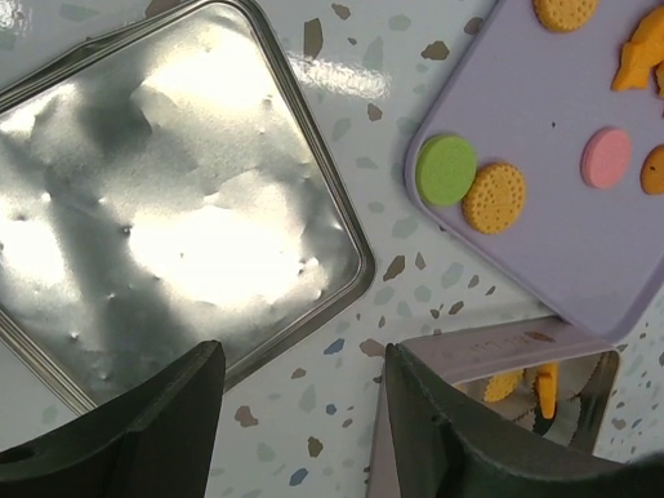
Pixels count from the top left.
1. If the picture were rotated 90 degrees to the right, would the green cookie near (446,161) sit above or below the pink cookie near (607,154)?
Above
2. If the pink cookie near (607,154) slides left in the image, does the sideways gap between it and the green cookie near (446,161) get smaller?
Yes
